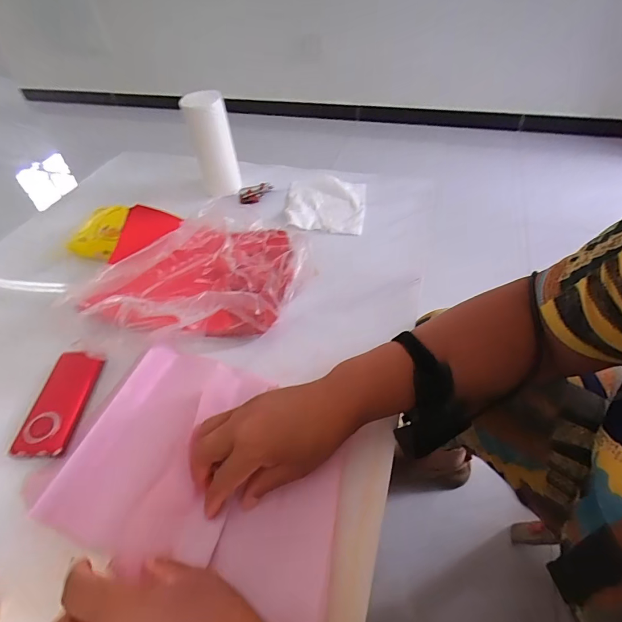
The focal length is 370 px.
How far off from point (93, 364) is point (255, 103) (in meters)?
1.148

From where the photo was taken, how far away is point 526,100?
1.109 metres

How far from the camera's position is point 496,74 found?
99.6 cm

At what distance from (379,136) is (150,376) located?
1138 mm

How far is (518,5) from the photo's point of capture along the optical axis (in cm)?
84.3

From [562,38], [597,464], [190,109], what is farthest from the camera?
[562,38]

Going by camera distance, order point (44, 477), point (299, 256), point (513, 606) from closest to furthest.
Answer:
point (44, 477) → point (299, 256) → point (513, 606)

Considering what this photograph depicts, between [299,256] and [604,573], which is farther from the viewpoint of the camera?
[299,256]

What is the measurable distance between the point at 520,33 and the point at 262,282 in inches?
37.96

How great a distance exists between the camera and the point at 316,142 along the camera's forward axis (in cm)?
131.4

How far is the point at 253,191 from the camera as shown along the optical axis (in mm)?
620

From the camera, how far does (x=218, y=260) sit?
456 millimetres

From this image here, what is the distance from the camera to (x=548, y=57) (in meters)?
1.008

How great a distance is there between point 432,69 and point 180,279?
887 millimetres

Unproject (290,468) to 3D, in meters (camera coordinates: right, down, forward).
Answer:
(-0.017, 0.130, 0.308)

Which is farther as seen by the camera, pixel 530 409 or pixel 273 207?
pixel 273 207

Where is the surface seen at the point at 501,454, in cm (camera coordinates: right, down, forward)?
(21.3, 16.1, 42.0)

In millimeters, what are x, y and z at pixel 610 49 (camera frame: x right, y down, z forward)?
(833, -726, 1040)

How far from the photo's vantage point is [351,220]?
0.583 metres

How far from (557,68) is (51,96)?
170.4cm

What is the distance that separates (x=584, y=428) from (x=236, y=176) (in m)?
0.642

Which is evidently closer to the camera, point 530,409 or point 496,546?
point 530,409

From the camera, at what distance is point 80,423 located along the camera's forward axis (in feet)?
1.237
